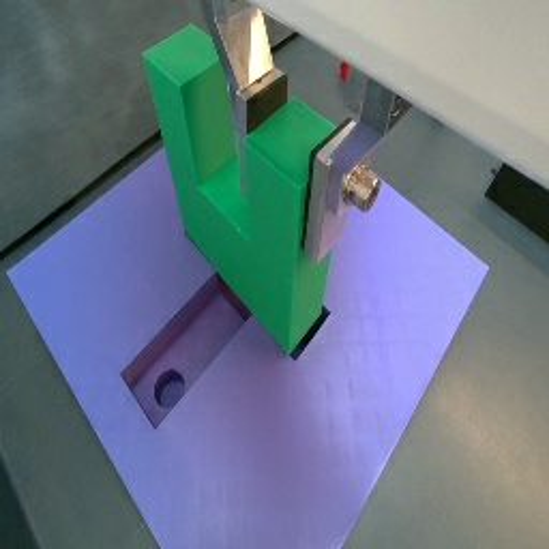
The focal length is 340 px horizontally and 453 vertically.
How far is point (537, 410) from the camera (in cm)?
24.3
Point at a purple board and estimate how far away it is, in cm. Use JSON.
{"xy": [266, 449], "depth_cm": 17.8}
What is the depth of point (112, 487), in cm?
21.7
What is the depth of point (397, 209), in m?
0.248
